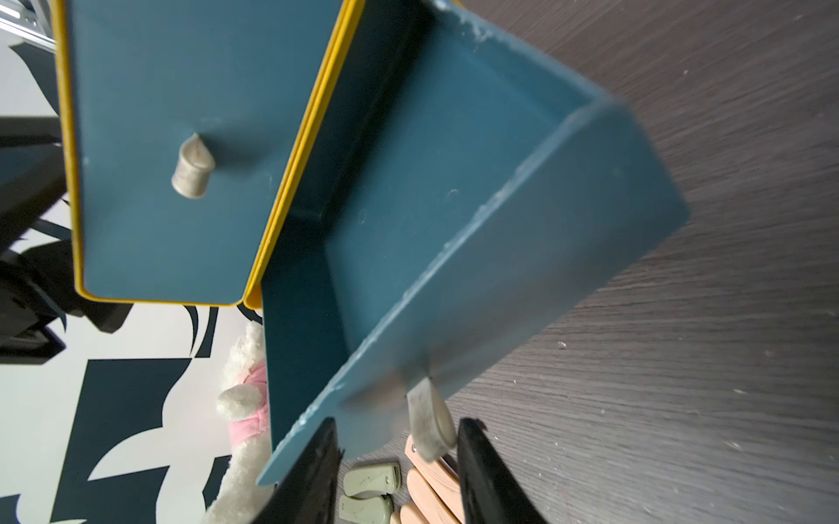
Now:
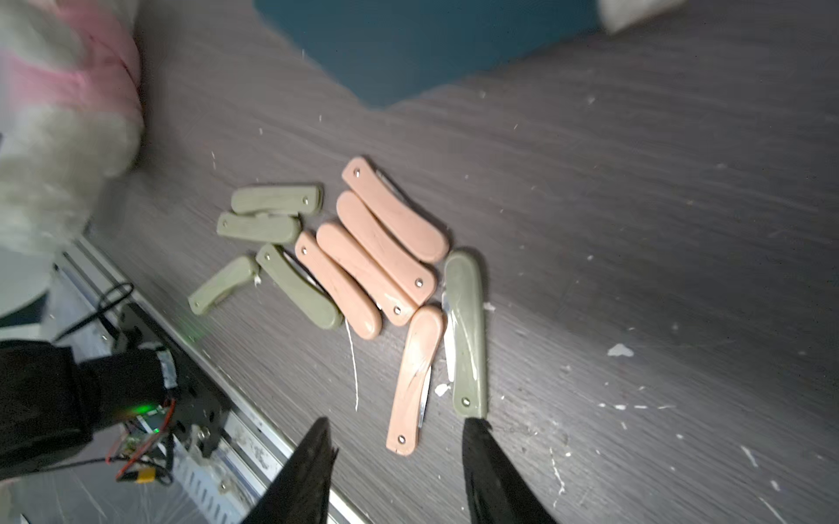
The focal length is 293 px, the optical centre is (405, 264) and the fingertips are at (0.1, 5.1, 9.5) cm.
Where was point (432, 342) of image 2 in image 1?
out of view
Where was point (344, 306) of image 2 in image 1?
out of view
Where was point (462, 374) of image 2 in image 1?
out of view
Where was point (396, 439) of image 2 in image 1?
out of view
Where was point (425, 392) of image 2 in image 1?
out of view
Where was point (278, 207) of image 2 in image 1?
[371, 489]
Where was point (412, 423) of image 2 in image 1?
out of view
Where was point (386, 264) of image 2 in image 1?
out of view
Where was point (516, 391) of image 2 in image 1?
out of view
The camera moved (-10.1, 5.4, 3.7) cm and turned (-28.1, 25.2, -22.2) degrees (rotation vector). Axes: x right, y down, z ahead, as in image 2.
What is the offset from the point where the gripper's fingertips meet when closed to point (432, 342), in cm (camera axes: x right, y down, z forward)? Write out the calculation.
Same point in image 1: out of view, so can't triangulate
Estimated depth ≈ 19.3 cm
Right of the camera ≈ 1.8 cm
Down from the camera ≈ 4.8 cm
From the fingertips = (right, down, depth) − fingertips = (1.8, 4.8, 19.3) − (0.1, 5.1, 9.5) = (1.7, -0.3, 9.8) cm
Between the fingers? no
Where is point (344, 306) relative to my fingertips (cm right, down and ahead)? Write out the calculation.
Same point in image 1: out of view, so can't triangulate
Estimated depth ≈ 22.3 cm
Right of the camera ≈ -4.6 cm
Down from the camera ≈ 3.0 cm
From the fingertips = (right, down, depth) − fingertips = (-4.6, 3.0, 22.3) − (0.1, 5.1, 9.5) = (-4.7, -2.1, 12.8) cm
Between the fingers? no
